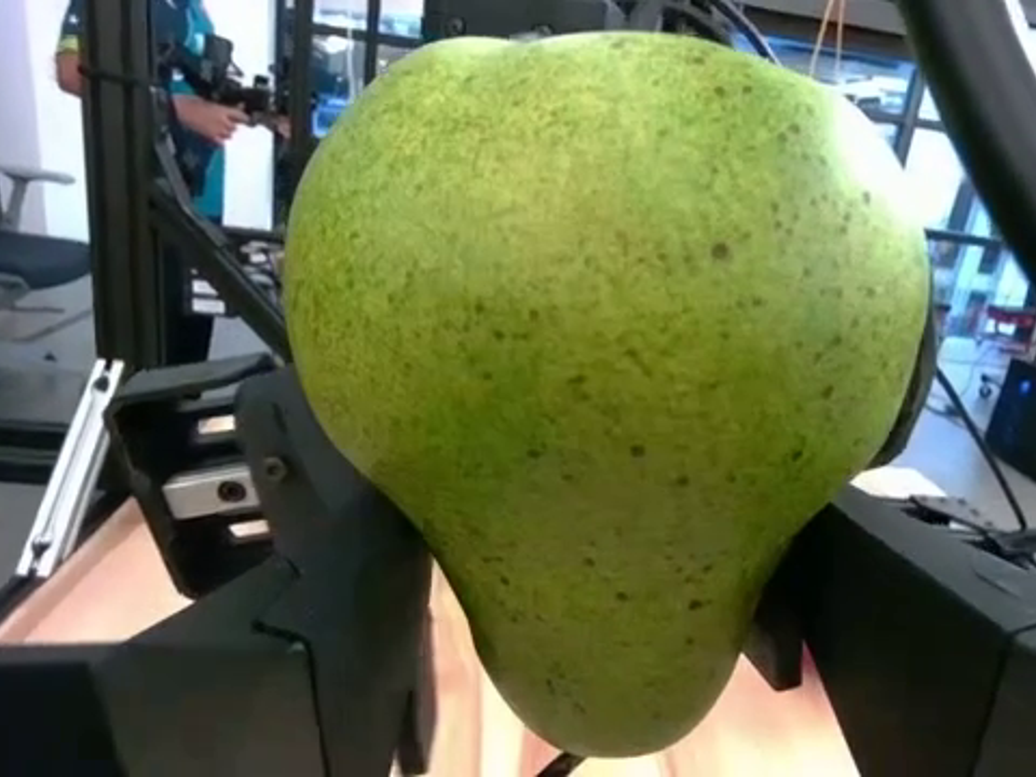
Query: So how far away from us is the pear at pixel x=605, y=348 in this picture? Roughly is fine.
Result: It's roughly 0.07 metres from the lens.
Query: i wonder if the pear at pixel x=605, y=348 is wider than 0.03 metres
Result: Yes
